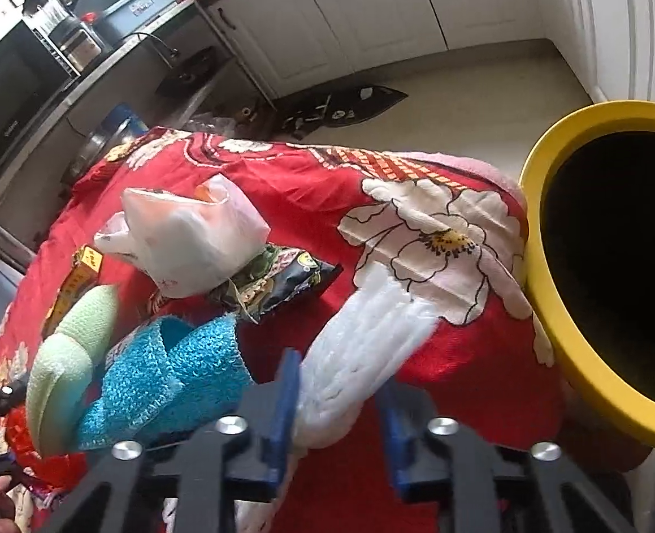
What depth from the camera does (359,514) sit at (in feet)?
0.357

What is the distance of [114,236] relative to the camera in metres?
0.222

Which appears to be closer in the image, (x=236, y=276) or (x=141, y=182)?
(x=236, y=276)

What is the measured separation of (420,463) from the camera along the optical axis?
2.64 inches

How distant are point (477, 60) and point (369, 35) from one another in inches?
17.48

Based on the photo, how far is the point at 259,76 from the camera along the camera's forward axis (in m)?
1.419

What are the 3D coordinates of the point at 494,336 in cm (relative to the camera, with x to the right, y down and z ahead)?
(7.1, 3.0, 13.4)

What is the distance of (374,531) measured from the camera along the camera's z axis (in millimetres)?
107

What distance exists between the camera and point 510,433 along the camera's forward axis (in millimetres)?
136

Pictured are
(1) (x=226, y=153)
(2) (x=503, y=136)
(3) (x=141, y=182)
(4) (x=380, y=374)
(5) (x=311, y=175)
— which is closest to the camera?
(4) (x=380, y=374)

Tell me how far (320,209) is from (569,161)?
201 millimetres

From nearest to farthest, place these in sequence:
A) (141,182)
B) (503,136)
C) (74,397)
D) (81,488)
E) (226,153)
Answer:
1. (81,488)
2. (74,397)
3. (226,153)
4. (141,182)
5. (503,136)

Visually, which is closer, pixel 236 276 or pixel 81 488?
pixel 81 488

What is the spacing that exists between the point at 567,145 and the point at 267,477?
0.280m

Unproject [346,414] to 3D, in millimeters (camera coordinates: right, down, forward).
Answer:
(6, 44, 96)

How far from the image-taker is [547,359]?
14.8 centimetres

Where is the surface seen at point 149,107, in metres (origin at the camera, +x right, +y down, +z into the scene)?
(-0.808, -0.722, 1.303)

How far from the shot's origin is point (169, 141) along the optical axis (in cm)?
44.9

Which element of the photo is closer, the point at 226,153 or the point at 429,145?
the point at 226,153

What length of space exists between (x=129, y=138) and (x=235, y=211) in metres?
1.005

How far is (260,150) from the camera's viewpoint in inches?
11.94

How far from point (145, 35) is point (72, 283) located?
42.48 inches
